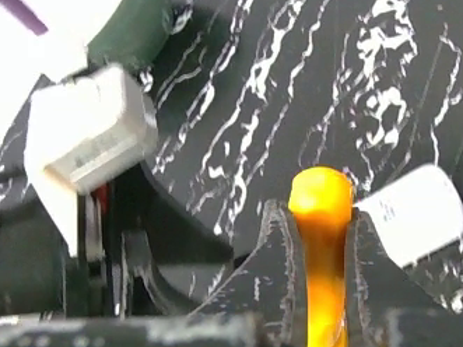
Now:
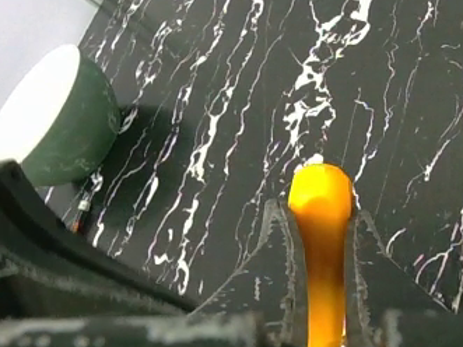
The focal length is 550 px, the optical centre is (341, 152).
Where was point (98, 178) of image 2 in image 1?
[148, 78]
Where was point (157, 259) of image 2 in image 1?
[212, 172]
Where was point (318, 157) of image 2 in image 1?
[394, 92]
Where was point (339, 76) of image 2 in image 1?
[423, 8]
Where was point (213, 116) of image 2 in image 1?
[277, 31]
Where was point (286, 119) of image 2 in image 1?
[360, 46]
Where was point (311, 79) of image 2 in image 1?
[391, 6]
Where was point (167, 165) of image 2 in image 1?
[224, 76]
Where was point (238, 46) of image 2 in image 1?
out of view
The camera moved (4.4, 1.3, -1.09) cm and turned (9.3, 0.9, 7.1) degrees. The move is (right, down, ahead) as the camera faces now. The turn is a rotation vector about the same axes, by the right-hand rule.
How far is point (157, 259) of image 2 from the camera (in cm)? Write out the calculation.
Match in image 1: (212, 172)
Lens distortion: small
Corrected for the turn = (212, 172) rotated by (-9.3, -0.9, -7.1) degrees = (209, 280)
Parallax in x = 209 − 157 = 52 px
Pixels from centre = 209 − 341 = -132 px
Depth = (focal length × move right − pixels from centre × move ahead) / parallax = (550 × 4.4 − (-132) × (-1.09)) / 52 = (2420 − 143.88) / 52 = 2276.12 / 52 = 43.8 cm
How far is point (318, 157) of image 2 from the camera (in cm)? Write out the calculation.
Match in image 1: (394, 92)
Lens distortion: small
Corrected for the turn = (394, 92) rotated by (-9.3, -0.9, -7.1) degrees = (383, 176)
Parallax in x = 383 − 318 = 65 px
Pixels from centre = 383 − 341 = 42 px
Depth = (focal length × move right − pixels from centre × move ahead) / parallax = (550 × 4.4 − 42 × (-1.09)) / 65 = (2420 − (-45.78)) / 65 = 2465.78 / 65 = 37.9 cm
